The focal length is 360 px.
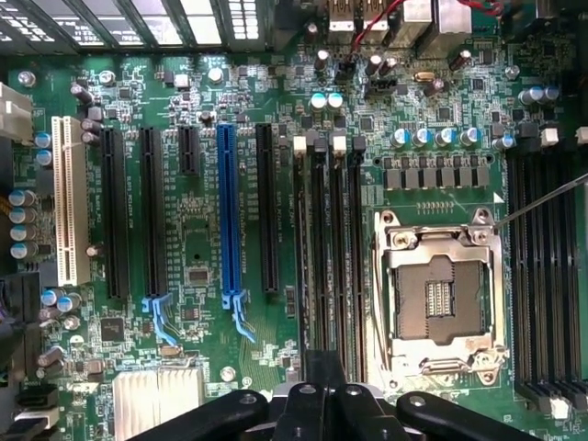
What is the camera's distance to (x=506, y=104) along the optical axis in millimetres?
208

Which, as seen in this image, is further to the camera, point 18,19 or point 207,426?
point 18,19

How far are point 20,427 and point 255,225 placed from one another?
0.155 meters

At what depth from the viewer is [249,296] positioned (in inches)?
7.87

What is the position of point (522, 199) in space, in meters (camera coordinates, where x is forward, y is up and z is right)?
(0.205, 0.014, 0.131)

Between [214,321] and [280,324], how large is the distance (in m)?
0.037

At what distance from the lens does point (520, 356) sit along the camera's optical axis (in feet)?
0.667

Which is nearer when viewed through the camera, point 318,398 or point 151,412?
point 318,398

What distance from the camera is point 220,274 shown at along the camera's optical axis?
19.9cm

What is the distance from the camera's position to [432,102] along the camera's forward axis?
206 millimetres

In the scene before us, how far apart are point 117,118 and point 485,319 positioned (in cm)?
23.6

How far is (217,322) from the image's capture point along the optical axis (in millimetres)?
199

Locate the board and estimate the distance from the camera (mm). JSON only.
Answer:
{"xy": [198, 249], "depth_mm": 199}

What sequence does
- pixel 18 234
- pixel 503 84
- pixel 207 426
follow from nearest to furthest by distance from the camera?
1. pixel 207 426
2. pixel 18 234
3. pixel 503 84

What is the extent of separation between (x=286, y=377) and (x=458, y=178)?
0.148m

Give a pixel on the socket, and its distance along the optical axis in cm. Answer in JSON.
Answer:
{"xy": [438, 299], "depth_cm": 20.4}

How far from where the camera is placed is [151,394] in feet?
0.620

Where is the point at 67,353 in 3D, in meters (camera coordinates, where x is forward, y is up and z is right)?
(0.194, -0.070, -0.123)

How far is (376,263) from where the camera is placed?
0.201m
